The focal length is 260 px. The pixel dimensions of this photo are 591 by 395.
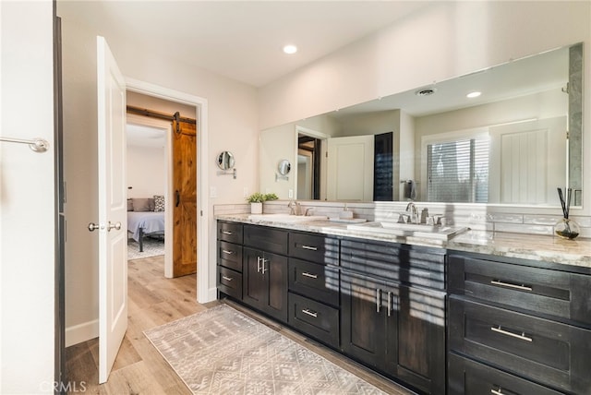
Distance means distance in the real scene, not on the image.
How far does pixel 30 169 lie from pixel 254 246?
1577mm

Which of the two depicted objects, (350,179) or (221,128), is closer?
(350,179)

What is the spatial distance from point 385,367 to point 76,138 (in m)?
2.74

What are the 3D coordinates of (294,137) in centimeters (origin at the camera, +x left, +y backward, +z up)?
(2, -291, 68)

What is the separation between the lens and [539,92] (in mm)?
1515

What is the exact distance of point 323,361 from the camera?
1784 millimetres

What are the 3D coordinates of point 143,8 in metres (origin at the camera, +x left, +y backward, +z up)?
(1.11, -1.90, 1.38)

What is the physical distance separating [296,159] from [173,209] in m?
2.00

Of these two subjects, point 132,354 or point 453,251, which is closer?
point 453,251

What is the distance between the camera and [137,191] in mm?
7406

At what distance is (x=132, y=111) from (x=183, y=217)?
154cm

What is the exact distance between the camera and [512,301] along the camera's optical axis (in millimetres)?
1132

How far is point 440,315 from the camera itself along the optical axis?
4.35ft

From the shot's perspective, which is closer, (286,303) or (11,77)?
(11,77)

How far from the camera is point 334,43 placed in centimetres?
233

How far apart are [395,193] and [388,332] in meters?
1.05

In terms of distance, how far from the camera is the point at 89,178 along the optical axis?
83.1 inches

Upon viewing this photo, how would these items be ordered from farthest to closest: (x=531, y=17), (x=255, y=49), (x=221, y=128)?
1. (x=221, y=128)
2. (x=255, y=49)
3. (x=531, y=17)

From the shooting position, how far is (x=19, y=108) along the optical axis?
1207 millimetres

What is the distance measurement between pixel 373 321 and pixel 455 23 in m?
2.03

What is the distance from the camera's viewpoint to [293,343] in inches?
79.0

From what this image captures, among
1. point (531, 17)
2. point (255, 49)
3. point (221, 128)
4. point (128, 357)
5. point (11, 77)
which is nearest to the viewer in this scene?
point (11, 77)

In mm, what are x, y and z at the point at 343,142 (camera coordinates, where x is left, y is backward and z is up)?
(-466, -2496, 528)
